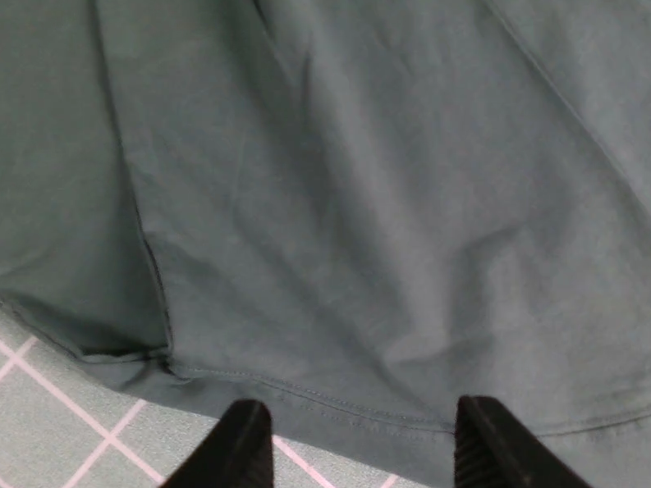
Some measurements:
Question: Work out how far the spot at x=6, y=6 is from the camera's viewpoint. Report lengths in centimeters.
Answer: 30.8 cm.

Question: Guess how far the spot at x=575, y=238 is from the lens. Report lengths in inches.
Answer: About 12.4 in from the camera.

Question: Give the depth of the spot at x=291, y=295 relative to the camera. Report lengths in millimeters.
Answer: 304 mm or so.

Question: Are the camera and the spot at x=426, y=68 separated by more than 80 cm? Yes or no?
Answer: No

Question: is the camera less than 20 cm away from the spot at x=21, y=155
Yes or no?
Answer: No

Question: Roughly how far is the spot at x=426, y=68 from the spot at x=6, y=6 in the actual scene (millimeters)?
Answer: Roughly 174 mm.

